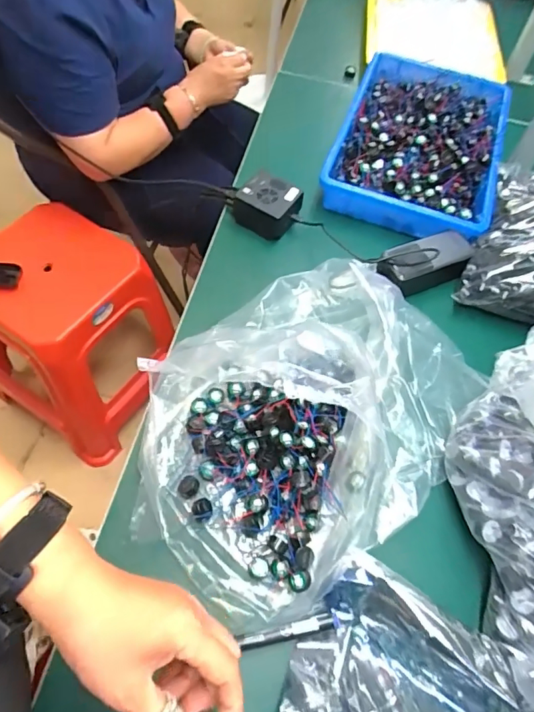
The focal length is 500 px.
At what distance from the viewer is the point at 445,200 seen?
2.502 ft

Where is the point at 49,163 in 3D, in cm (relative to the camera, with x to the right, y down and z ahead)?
(-45.0, -39.8, 102.2)

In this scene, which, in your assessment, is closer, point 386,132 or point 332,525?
point 332,525

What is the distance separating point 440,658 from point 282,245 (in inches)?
21.61

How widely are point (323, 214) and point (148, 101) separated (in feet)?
1.483

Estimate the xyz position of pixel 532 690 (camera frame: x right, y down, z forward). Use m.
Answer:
(0.224, 0.282, 0.417)

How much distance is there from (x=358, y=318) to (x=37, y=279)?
0.662 meters

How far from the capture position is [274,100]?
1.057 metres

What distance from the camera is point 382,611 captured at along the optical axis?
471mm

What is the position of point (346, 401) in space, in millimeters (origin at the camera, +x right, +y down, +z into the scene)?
(64, 37, 402)

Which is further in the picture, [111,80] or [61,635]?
[111,80]

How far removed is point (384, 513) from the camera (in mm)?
507

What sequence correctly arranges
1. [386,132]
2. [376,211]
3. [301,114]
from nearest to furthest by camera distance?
[376,211] → [386,132] → [301,114]

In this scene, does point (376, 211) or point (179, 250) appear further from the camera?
point (179, 250)

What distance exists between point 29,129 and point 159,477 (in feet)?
2.601

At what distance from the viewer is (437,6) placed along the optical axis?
1039 millimetres

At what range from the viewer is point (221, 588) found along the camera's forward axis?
0.481m

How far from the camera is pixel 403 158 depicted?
30.93 inches

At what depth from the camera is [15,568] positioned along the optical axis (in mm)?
280

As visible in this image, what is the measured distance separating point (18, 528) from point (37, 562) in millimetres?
23

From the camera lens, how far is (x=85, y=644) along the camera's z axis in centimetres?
28.2

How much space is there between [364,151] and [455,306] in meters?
0.296

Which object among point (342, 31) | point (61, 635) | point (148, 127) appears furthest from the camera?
point (342, 31)
